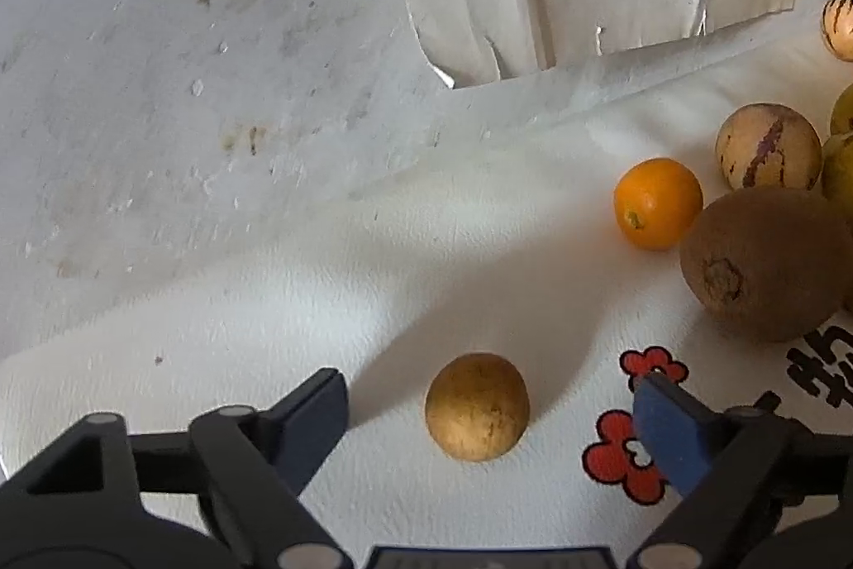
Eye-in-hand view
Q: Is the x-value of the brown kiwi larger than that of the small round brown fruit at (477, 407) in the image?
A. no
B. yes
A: B
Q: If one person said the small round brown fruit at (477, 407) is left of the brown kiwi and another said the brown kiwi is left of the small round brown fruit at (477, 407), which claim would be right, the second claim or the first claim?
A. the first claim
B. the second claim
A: A
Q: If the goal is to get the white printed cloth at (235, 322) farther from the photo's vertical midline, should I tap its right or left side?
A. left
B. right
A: B
